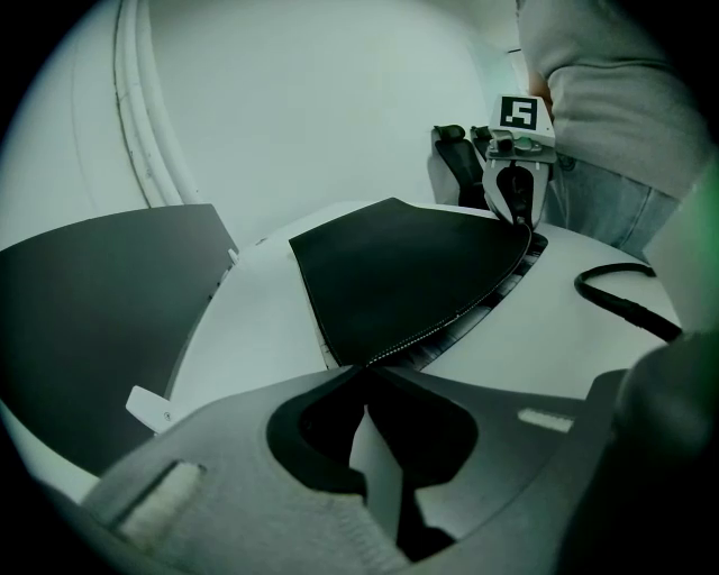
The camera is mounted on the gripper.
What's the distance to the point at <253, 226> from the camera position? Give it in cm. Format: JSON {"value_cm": 82.9}
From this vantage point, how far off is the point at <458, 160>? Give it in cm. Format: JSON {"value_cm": 111.1}
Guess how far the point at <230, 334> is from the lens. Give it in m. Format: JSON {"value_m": 0.210}
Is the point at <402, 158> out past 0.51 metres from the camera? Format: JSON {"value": true}
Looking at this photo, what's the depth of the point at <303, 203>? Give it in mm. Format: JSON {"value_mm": 914}
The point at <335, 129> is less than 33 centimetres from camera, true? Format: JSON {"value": false}
